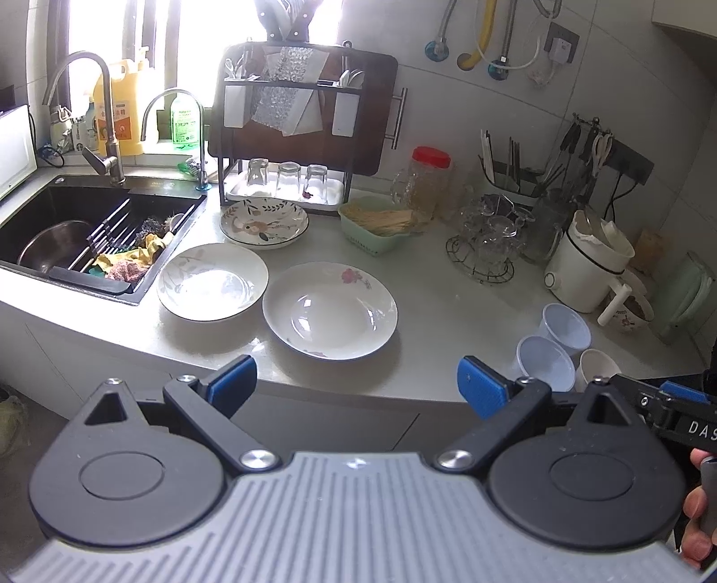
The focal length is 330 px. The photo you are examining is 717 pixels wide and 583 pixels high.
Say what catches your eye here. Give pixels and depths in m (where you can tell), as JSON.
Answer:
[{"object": "green basket", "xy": [376, 224], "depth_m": 0.661}, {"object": "leaf-print plate", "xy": [213, 280], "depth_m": 0.554}, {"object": "dark-rimmed floral plate", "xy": [265, 222], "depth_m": 0.702}, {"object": "black sink", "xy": [37, 211]}, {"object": "rose-print plate", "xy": [329, 309], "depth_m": 0.544}, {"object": "dish rack", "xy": [338, 193]}]

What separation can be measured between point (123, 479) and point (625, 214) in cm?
128.5

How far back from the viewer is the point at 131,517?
0.04 metres

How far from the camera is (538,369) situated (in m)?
0.52

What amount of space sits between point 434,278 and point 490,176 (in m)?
0.31

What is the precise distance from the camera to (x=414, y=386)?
464 millimetres

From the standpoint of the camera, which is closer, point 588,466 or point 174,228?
point 588,466

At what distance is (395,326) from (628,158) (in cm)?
92.8

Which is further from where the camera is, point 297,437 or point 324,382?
point 297,437

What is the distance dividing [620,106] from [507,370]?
32.86 inches

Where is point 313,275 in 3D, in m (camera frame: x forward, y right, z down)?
(0.574, -0.077, -0.013)

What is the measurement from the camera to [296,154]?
74.0 centimetres

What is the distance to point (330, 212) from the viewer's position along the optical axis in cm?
76.3

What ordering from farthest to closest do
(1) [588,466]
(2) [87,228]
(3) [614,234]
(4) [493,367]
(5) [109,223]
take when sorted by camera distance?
(2) [87,228], (5) [109,223], (3) [614,234], (4) [493,367], (1) [588,466]

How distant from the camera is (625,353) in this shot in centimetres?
58.7

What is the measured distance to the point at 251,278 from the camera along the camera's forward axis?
22.02 inches

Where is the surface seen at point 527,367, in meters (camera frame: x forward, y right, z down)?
(0.523, 0.293, 0.148)

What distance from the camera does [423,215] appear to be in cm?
74.9
